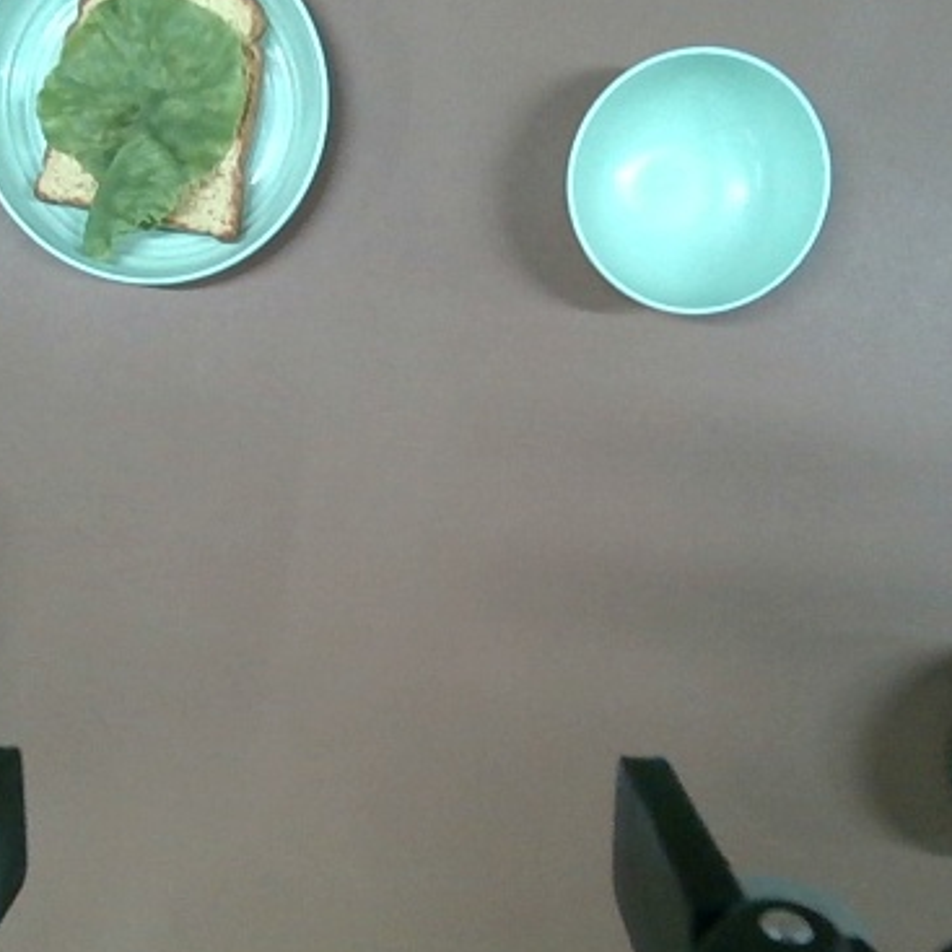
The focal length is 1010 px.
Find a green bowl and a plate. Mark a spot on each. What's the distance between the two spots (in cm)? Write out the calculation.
Green bowl: at (701, 159), depth ≈ 55.3 cm
Plate: at (32, 6), depth ≈ 55.2 cm
Gap across the image ≈ 37.9 cm
Depth gap = 55.3 - 55.2 = 0.1 cm
Straight-line distance = √(gap across the image² + depth gap²) = √(37.9² + 0.1²) = 37.9 cm
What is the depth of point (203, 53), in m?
0.535
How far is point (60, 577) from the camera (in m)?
0.610
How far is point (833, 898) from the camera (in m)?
0.625
